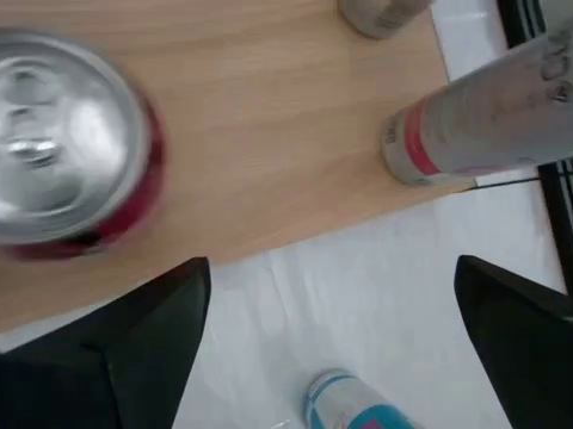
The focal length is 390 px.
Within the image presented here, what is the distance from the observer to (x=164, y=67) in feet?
0.74

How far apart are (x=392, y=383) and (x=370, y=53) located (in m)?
0.25

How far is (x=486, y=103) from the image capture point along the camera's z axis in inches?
6.91

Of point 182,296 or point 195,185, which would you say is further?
point 195,185

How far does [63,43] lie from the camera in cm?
10.1

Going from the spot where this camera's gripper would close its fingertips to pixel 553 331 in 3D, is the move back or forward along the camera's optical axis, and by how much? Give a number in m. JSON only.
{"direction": "back", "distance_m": 0.038}

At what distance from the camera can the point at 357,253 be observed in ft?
1.00

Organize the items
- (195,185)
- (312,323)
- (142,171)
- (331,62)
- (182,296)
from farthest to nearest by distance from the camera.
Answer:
(312,323), (331,62), (195,185), (142,171), (182,296)

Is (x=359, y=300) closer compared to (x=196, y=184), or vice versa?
(x=196, y=184)

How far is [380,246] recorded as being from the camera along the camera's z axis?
0.31 meters

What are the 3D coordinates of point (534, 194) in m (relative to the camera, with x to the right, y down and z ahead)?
(0.241, -0.019, 0.367)

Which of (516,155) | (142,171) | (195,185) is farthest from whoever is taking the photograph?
(195,185)

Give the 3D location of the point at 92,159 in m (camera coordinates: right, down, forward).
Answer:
(-0.050, -0.014, 0.102)

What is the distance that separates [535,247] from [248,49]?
319 mm

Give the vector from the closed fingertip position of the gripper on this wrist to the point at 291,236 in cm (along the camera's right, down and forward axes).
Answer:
(-1.0, -0.5, 13.4)

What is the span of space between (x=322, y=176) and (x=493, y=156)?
10.2cm

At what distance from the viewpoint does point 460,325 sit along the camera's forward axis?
0.33 m

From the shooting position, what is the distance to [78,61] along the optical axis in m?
0.10

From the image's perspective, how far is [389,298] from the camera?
313 mm

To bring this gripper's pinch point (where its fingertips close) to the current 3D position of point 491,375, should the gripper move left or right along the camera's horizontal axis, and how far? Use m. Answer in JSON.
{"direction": "right", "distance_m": 0.036}

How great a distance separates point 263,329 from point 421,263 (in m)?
0.14

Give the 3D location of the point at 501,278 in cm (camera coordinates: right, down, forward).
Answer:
(5.0, 1.5, 8.9)

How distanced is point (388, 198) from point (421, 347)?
0.14 meters

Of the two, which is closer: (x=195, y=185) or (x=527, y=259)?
(x=195, y=185)

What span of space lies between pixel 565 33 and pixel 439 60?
15.2 centimetres

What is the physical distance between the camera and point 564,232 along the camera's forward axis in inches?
14.47

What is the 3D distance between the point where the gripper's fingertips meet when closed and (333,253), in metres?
0.19
